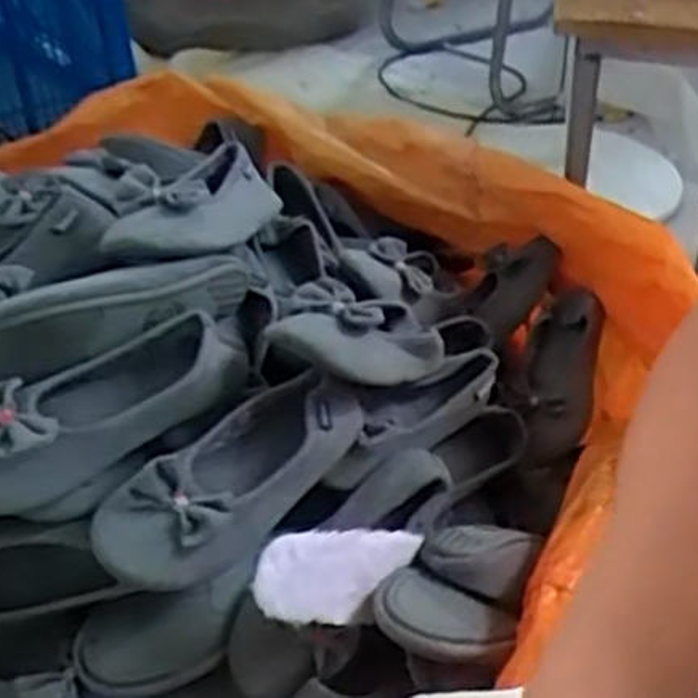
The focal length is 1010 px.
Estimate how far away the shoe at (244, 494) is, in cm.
78.9
